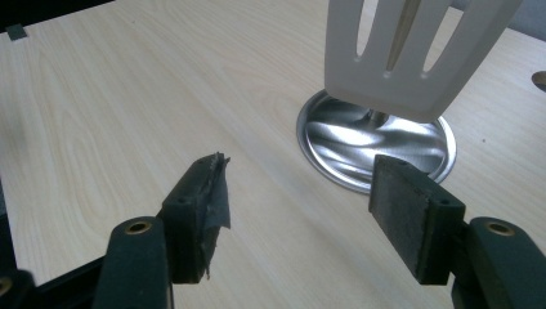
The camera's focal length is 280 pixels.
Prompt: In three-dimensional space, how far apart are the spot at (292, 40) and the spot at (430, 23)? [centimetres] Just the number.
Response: 28.0

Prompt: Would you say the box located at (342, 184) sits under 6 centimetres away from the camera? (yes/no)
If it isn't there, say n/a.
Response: n/a

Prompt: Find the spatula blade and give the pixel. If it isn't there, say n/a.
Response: (411, 58)

